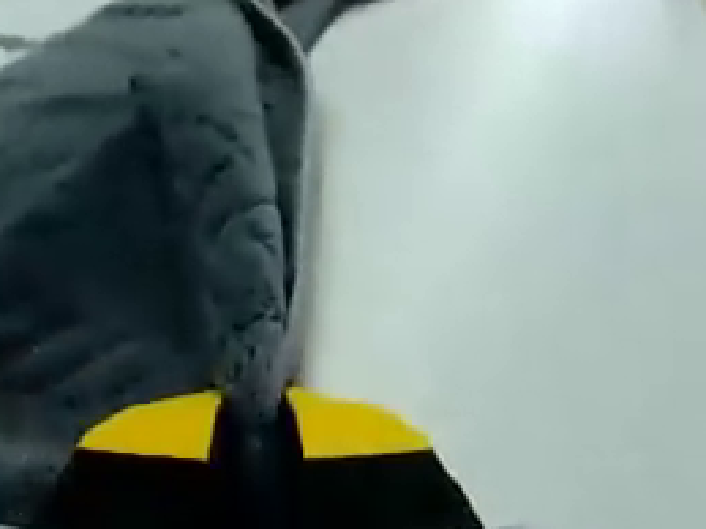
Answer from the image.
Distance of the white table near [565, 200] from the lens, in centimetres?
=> ~20.0cm
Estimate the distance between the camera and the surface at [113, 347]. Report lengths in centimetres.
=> ~14.1cm
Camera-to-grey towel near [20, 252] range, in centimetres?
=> ~15.6cm
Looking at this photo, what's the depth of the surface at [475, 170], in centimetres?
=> ~21.5cm
